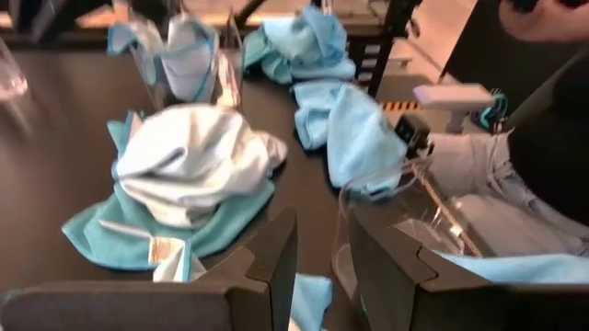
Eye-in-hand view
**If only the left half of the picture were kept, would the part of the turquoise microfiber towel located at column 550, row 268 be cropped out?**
Yes.

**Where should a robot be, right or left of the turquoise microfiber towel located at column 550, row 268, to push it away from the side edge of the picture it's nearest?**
Right.

